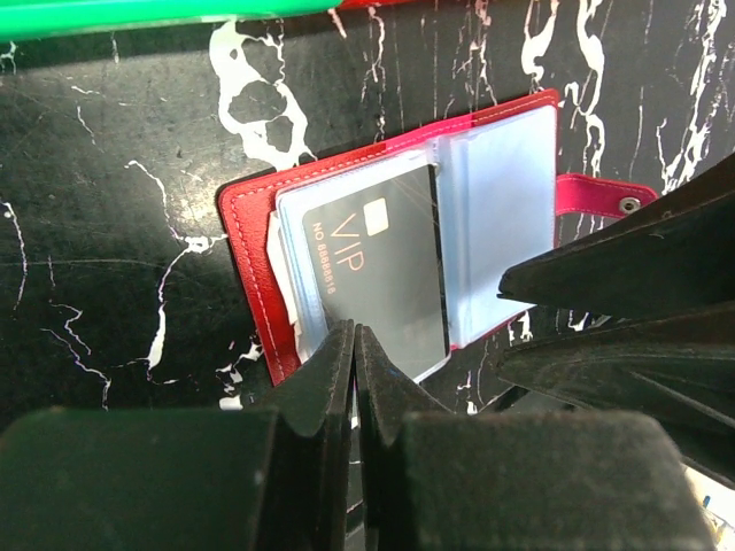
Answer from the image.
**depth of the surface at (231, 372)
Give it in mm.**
around 148 millimeters

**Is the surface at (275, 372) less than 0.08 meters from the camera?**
no

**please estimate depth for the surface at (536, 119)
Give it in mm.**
around 185 millimeters

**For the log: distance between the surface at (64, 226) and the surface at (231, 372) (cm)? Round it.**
around 7 centimeters

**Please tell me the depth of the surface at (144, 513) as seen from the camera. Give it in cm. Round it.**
around 3 centimeters

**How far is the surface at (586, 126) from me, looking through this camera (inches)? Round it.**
around 9 inches

